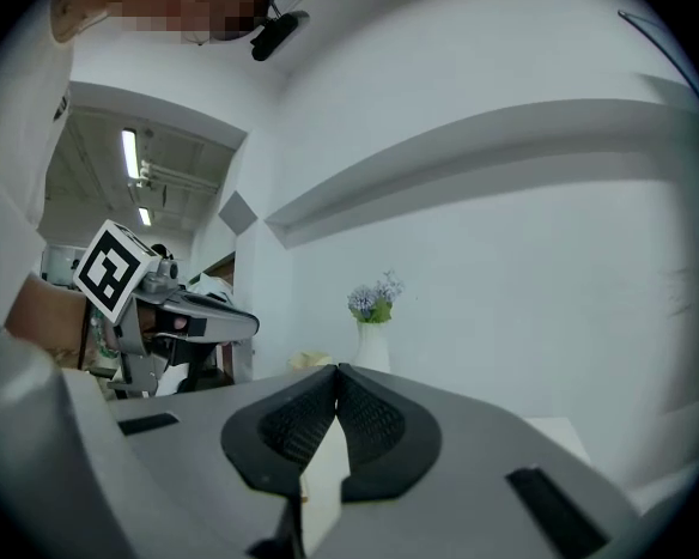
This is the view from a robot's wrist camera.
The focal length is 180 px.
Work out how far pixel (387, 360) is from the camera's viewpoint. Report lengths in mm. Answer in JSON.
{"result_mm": 400}
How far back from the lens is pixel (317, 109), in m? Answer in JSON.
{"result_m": 0.761}
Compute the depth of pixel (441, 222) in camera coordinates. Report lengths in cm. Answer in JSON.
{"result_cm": 53.3}
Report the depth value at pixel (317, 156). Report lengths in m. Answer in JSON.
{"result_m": 0.700}
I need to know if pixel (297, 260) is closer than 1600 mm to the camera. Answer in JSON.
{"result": true}
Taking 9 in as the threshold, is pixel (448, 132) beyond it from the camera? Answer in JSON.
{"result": true}
